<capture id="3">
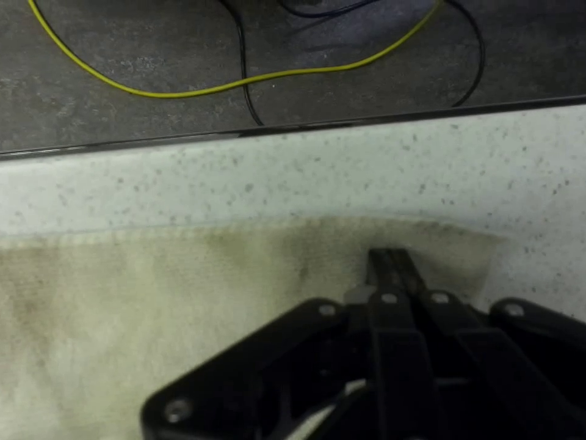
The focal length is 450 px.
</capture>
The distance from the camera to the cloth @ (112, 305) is 16.7 cm.
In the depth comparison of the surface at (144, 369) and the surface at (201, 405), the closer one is the surface at (201, 405).
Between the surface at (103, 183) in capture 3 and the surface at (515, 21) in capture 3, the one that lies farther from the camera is the surface at (515, 21) in capture 3.
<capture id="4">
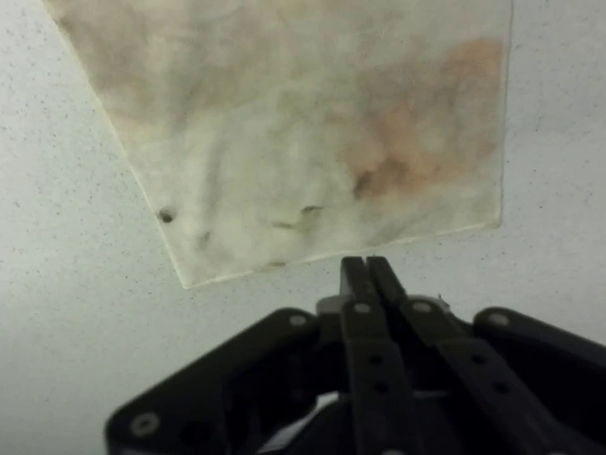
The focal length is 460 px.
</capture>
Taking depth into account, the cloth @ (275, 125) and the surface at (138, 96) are 10.3 cm apart.
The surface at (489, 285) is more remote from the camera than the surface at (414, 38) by 14.5 cm.
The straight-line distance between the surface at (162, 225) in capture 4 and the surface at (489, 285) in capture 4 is 31.7 cm.
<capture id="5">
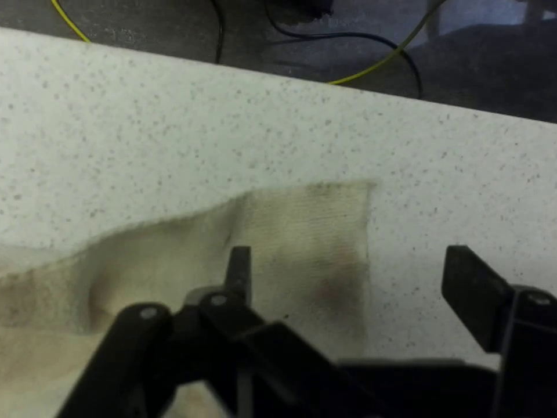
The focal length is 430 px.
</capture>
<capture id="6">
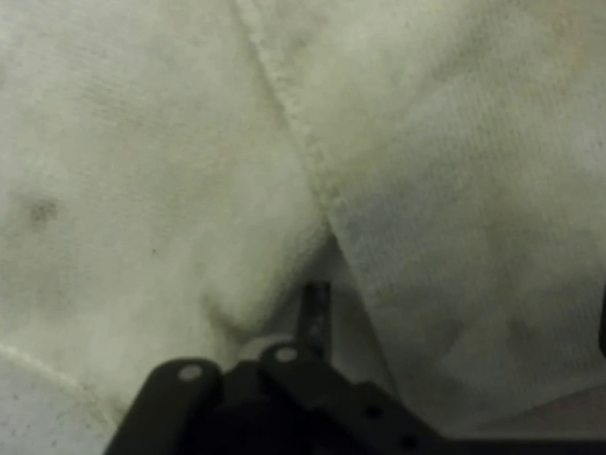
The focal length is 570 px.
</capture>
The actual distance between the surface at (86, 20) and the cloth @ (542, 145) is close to 12.8 cm.
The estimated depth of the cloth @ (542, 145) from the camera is 15.1 cm.
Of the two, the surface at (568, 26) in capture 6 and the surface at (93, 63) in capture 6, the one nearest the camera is the surface at (568, 26) in capture 6.
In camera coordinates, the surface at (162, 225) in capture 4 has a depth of 39.7 cm.
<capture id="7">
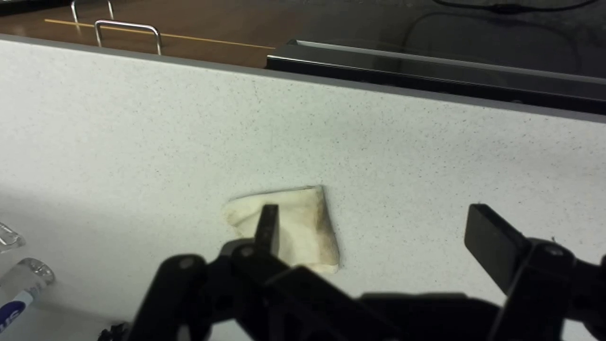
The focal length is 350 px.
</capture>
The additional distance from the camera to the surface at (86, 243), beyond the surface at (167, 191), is 10.8 cm.
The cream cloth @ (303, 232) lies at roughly 50.0 cm from the camera.
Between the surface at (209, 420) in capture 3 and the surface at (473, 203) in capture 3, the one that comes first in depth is the surface at (209, 420) in capture 3.
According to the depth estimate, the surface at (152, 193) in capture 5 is 19.5 cm from the camera.
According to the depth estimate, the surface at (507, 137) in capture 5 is 23.2 cm from the camera.
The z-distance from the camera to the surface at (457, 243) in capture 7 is 47.8 cm.
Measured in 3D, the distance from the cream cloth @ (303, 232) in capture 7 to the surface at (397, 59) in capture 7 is 27.5 cm.
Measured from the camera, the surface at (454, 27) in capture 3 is 108.7 cm away.
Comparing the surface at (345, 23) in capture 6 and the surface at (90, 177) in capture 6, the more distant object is the surface at (90, 177) in capture 6.
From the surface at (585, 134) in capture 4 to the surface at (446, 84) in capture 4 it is 12.3 cm.
